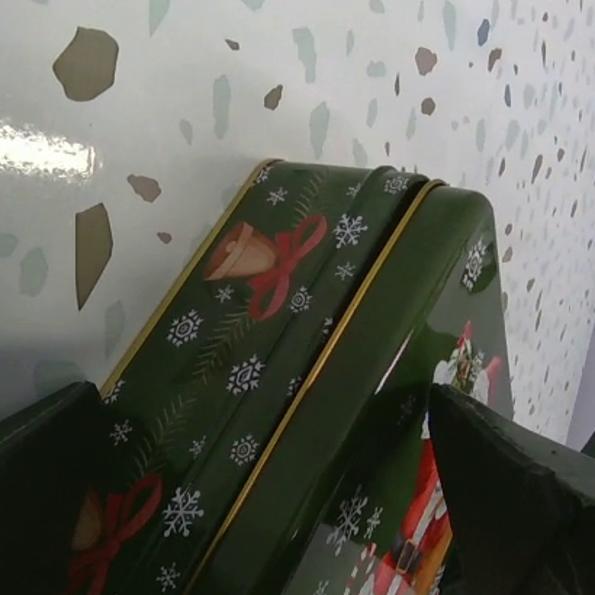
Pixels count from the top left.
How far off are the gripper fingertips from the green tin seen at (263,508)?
3.6 centimetres
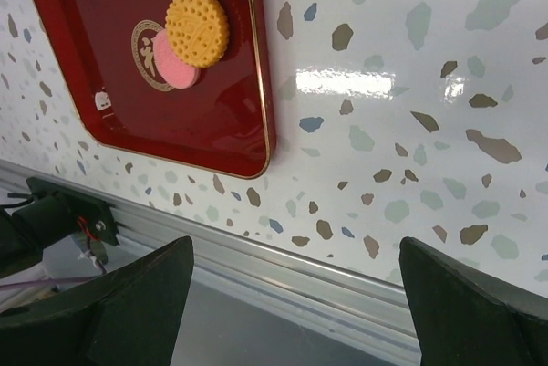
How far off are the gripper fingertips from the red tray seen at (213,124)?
18.2 centimetres
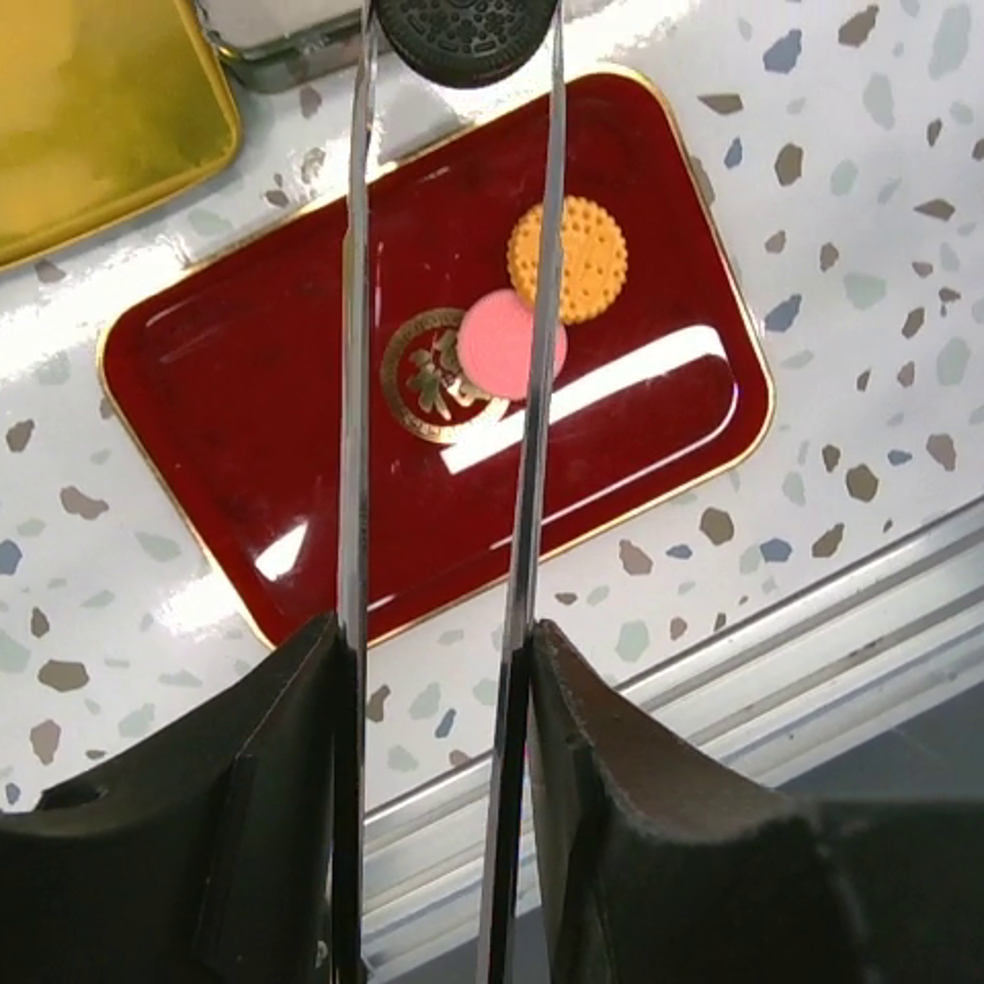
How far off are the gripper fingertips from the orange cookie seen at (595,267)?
20.8 centimetres
